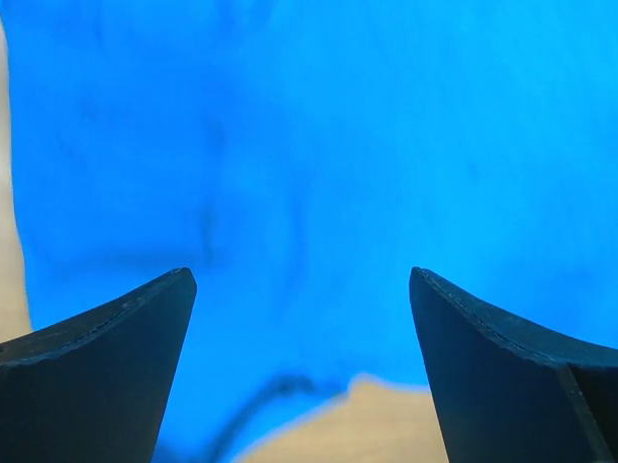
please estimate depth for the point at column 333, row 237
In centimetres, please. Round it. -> approximately 24 cm
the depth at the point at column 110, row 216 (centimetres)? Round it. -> approximately 19 cm
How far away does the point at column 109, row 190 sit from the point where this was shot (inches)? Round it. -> approximately 7 in
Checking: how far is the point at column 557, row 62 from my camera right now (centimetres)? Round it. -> approximately 25 cm
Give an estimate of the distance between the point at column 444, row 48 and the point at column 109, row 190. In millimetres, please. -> approximately 195 mm
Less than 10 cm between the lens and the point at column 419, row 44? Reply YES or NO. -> NO
